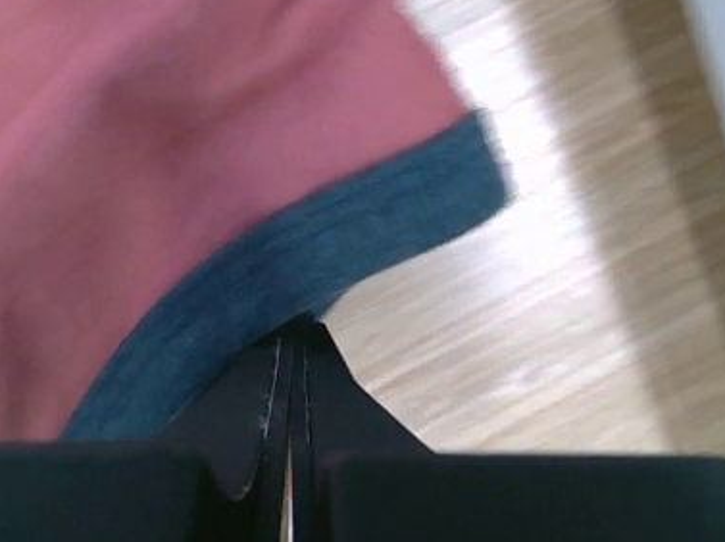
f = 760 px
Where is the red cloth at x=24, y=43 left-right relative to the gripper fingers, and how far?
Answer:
50 millimeters left
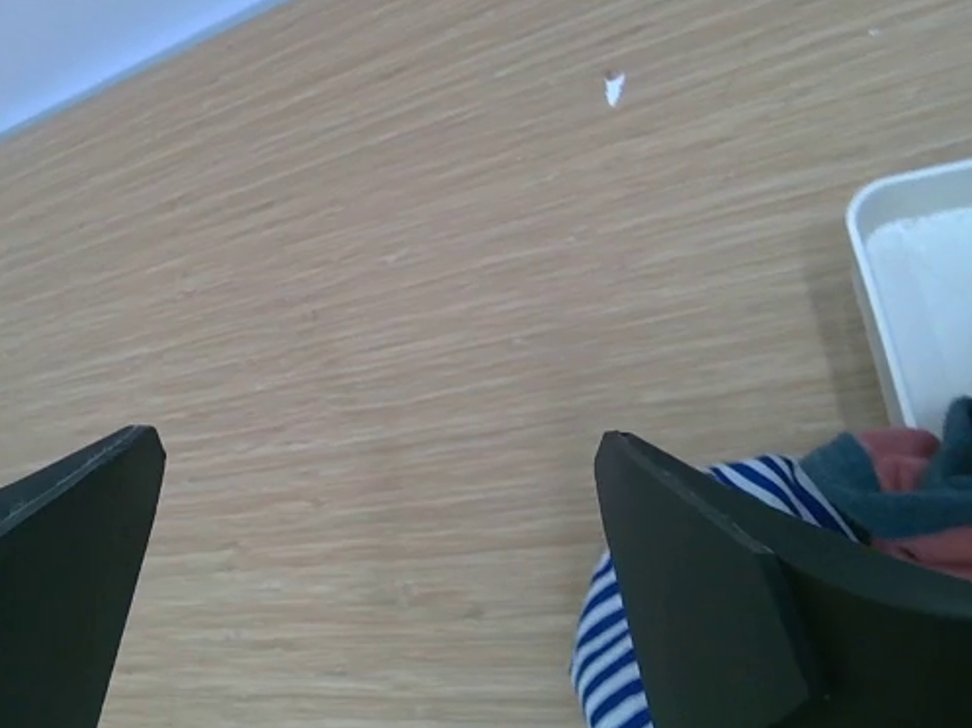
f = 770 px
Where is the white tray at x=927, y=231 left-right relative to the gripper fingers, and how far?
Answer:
211 millimeters right
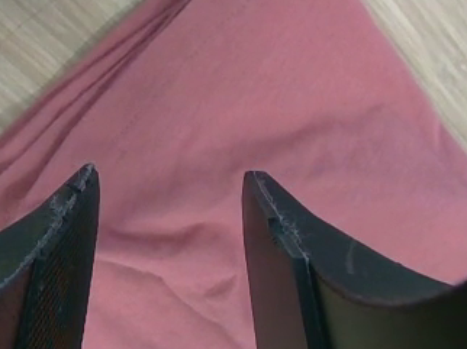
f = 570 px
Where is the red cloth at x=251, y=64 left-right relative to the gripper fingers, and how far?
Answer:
31 millimeters right
